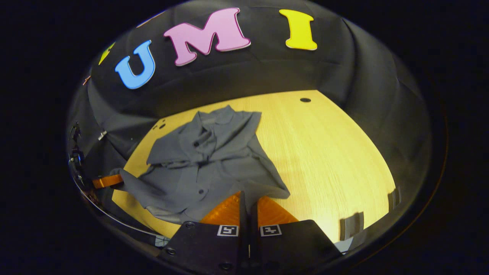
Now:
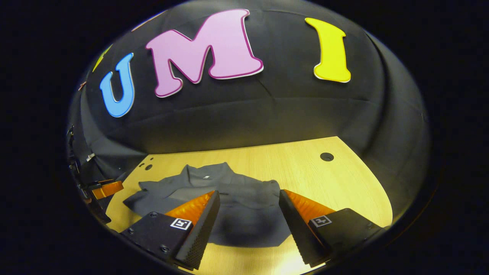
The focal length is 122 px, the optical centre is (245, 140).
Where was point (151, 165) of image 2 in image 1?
[164, 124]
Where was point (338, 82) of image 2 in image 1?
[307, 50]
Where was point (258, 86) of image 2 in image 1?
[248, 54]
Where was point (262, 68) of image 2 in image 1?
[250, 43]
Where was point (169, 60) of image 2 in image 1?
[185, 42]
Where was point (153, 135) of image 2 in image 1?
[169, 96]
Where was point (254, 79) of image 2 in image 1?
[245, 50]
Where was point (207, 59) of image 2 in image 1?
[214, 40]
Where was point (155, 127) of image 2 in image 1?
[171, 89]
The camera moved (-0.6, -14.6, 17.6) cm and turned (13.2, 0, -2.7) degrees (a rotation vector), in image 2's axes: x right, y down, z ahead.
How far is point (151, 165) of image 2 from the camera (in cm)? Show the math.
In image 1: (164, 124)
Lens distortion: too large to triangulate
Estimated depth: about 53.0 cm
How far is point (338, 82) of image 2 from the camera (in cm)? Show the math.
In image 1: (307, 50)
Lens distortion: too large to triangulate
Estimated depth: about 28.6 cm
